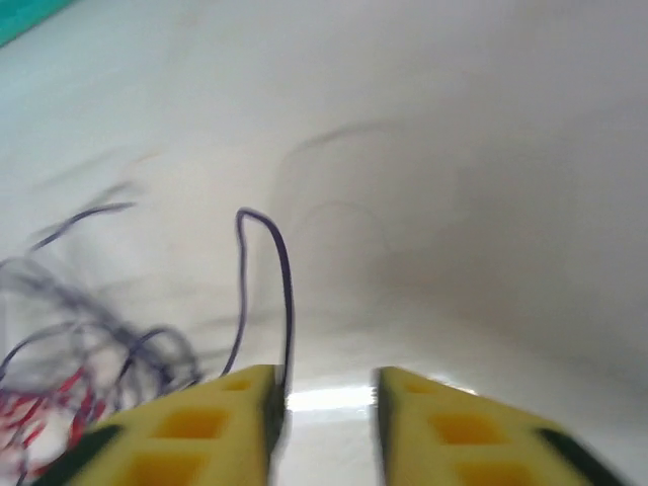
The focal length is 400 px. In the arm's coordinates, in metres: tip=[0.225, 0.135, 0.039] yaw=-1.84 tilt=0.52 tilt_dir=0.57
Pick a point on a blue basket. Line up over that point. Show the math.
Blue basket: pixel (16, 24)
Where the gripper would land: (365, 342)
Error right in the image: about -0.132 m
Error up in the image: about 0.107 m
Image right, in the arm's axes = (cos(yaw), sin(yaw)) = (cos(-1.84), sin(-1.84)) = (-0.266, -0.964)
Image up, in the arm's axes = (-sin(yaw), cos(yaw)) = (0.964, -0.266)
Move = error right * image right + error up * image up = -0.132 * (-0.266, -0.964) + 0.107 * (0.964, -0.266) = (0.138, 0.099) m
New position = tip + move = (0.225, 0.135) + (0.138, 0.099) = (0.363, 0.234) m
Length of the move = sqrt(0.138^2 + 0.099^2) = 0.170 m
Lined up before the move (within 0.02 m)? 0.170 >= 0.02, so no
